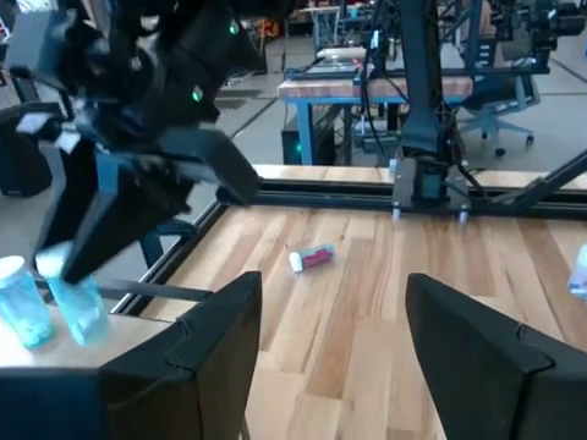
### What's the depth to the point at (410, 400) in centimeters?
around 37 centimetres

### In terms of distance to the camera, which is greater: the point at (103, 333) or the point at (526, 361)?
the point at (103, 333)

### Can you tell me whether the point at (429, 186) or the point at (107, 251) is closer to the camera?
the point at (107, 251)

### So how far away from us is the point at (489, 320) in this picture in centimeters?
around 8 centimetres

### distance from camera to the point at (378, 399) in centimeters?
around 38 centimetres

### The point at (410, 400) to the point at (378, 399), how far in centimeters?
around 3 centimetres

